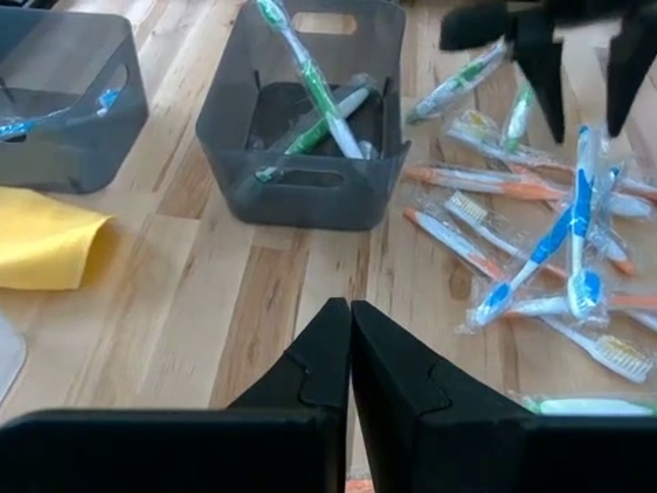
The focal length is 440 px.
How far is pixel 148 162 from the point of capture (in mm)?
381

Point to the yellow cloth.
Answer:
(4, 236)

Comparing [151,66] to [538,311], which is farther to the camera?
[151,66]

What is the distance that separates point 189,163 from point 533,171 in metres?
0.291

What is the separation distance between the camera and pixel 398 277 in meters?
0.319

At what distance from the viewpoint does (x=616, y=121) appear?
324 mm

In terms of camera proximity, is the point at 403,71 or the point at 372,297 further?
the point at 403,71

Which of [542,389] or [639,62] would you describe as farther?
[639,62]

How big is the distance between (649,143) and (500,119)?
13.0cm

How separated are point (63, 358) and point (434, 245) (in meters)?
0.267

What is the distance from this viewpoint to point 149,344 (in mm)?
284

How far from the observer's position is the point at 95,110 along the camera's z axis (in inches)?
13.12

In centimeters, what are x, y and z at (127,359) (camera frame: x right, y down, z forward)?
(-12.9, 7.3, 27.8)

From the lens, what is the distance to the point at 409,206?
1.166 feet

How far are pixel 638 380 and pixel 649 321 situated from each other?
4.5 cm

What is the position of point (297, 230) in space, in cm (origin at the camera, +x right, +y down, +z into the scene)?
(-2.4, -1.2, 34.1)

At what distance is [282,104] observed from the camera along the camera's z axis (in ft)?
1.407

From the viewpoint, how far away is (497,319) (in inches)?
11.83

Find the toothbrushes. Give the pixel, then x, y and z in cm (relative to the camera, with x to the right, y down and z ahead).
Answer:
(553, 234), at (15.9, -0.8, 32.1)
